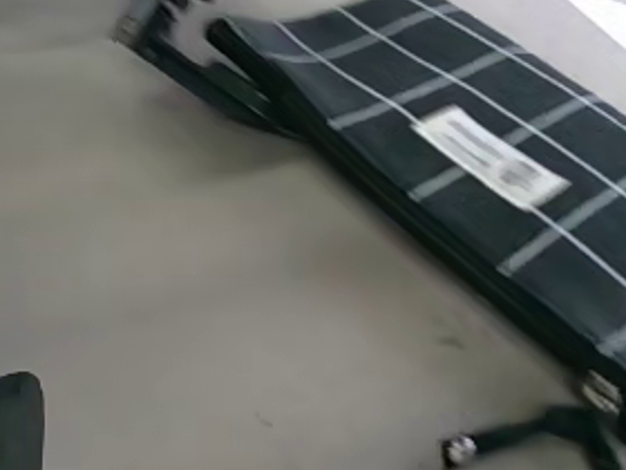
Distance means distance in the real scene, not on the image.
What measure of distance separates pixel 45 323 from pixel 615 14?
301mm

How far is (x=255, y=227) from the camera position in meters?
0.295

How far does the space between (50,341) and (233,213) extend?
77 millimetres

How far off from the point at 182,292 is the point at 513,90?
16.8 cm

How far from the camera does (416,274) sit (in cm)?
28.6

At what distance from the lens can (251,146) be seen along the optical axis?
12.72 inches

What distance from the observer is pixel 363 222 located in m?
0.301

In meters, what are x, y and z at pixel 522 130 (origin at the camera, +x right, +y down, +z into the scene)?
(0.078, -0.038, 0.341)

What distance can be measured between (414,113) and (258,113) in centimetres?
6.0

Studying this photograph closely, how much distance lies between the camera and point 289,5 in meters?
0.393

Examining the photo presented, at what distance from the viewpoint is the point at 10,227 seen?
28.6 centimetres

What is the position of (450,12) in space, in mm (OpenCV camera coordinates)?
(60, -98, 404)

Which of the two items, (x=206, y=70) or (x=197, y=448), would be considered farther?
(x=206, y=70)

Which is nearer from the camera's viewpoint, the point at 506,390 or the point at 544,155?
the point at 506,390

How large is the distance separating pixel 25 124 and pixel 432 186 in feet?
0.488

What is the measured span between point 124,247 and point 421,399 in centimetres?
10.7

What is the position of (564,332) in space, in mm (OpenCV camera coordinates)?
(75, 30, 268)

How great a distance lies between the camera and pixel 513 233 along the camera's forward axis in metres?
0.297

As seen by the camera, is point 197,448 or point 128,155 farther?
point 128,155

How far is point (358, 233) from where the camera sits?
29.7 cm

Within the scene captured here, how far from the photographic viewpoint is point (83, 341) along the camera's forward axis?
0.255 m
